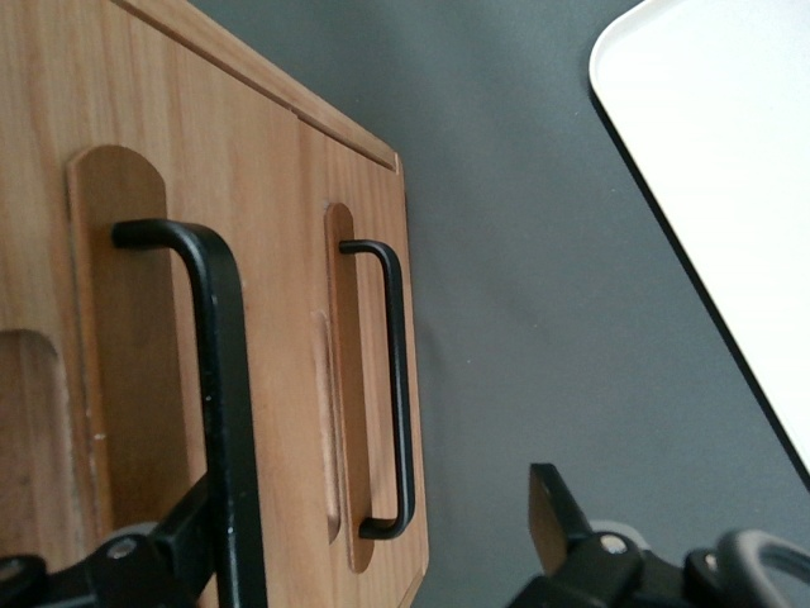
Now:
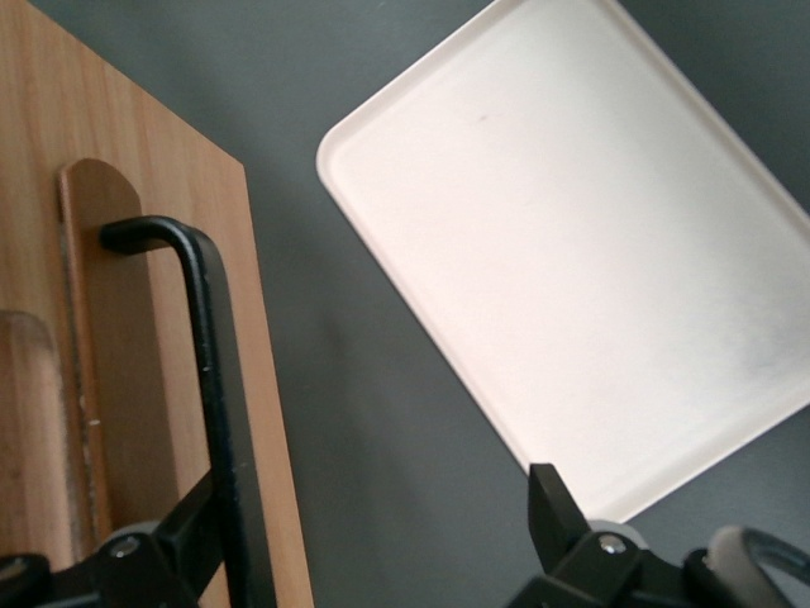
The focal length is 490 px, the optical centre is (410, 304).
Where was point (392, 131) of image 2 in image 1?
[702, 26]
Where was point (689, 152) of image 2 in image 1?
out of view
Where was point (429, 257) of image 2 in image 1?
[722, 194]
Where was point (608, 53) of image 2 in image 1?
out of view
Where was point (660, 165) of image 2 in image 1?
out of view
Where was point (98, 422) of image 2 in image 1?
moved
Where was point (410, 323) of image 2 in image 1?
[681, 270]
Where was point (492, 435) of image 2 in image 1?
[761, 410]
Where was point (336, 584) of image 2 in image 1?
hidden
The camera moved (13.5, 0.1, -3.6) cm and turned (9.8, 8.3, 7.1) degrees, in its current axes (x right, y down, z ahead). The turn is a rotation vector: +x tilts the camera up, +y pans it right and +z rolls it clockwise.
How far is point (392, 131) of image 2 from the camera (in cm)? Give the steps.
Same point in image 1: (702, 26)
Lens distortion: small
With the camera's turn undone = (702, 26) rotated by (-9.8, -8.3, -7.1) degrees = (569, 117)
Disparity in x = 569 - 392 = 177 px
Pixels from centre = 569 - 410 = 159 px
Depth = (focal length · move right - pixels from centre · move ahead) / disparity = (490 · 13.5 - 159 · (-3.6)) / 177 = (6615 - (-572.4)) / 177 = 7187.4 / 177 = 40.6 cm
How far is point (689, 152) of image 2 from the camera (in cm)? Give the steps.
Same point in image 1: out of view, so can't triangulate
Depth ≈ 36.2 cm
